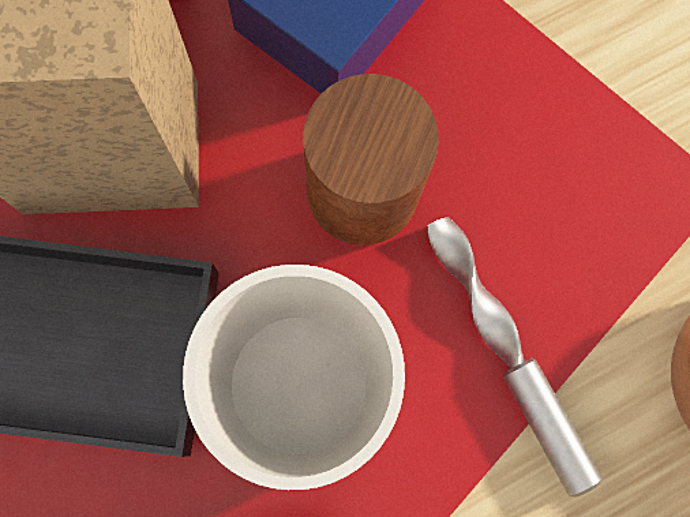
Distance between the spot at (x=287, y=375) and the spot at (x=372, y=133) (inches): 4
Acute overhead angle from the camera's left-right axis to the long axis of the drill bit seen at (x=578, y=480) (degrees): 62
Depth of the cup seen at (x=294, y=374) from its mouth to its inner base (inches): 2
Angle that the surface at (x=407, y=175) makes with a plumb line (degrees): 90
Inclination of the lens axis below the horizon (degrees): 79
